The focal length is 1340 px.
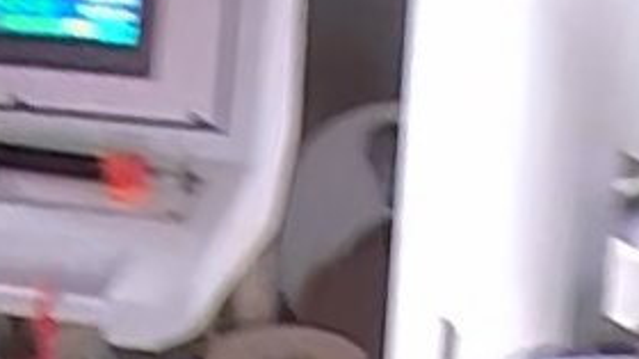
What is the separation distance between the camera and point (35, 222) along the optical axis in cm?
113.9

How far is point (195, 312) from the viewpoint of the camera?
1036 mm

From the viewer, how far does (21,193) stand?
116.6 cm

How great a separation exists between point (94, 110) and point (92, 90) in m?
0.019

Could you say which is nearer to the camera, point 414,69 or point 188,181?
point 188,181

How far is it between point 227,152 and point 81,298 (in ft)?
0.833

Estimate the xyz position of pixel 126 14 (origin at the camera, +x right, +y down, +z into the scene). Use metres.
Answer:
(-0.177, -0.151, 1.217)

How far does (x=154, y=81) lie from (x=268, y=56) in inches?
4.26

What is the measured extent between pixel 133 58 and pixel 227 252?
23.6 cm

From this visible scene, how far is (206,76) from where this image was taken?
1222 millimetres

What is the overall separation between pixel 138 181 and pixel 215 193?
78mm

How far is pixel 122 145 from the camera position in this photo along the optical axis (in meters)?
1.213

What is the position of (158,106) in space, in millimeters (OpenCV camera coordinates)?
(-148, -67, 1220)

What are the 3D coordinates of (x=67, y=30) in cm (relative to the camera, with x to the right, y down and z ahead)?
(-23.6, -13.8, 123.4)

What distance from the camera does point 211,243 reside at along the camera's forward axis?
1099 millimetres

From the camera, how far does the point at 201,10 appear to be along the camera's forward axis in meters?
1.208

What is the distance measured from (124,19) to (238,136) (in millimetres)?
151

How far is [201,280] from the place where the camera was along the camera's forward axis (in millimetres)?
1057

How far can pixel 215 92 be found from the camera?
1.223 m
